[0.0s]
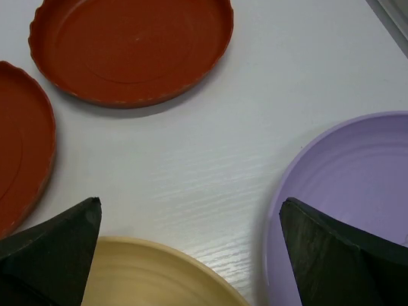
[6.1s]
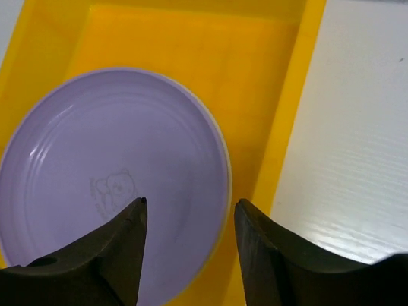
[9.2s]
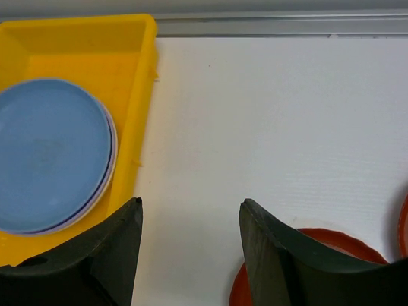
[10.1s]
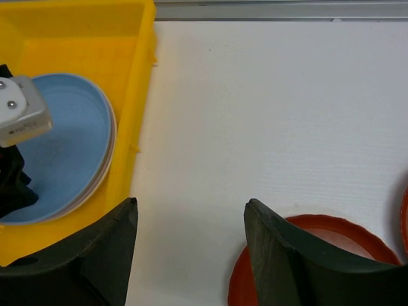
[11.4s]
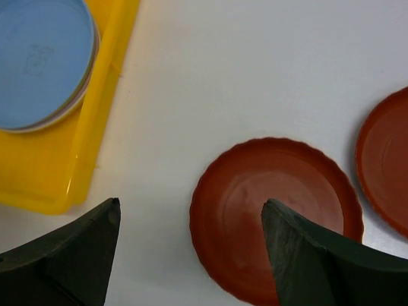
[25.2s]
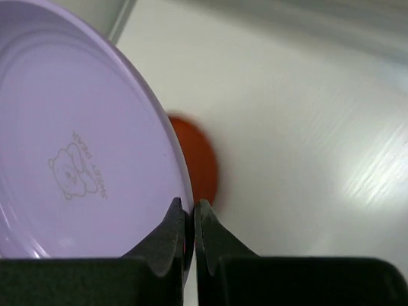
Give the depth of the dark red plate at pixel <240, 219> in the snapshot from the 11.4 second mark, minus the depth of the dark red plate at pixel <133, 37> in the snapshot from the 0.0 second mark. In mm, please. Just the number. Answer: 51
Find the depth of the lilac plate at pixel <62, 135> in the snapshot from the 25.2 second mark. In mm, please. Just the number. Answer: 186
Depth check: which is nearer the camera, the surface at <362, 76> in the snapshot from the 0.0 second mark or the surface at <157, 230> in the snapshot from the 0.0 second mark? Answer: surface at <157, 230> in the snapshot from the 0.0 second mark
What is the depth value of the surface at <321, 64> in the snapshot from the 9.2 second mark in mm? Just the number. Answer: 385
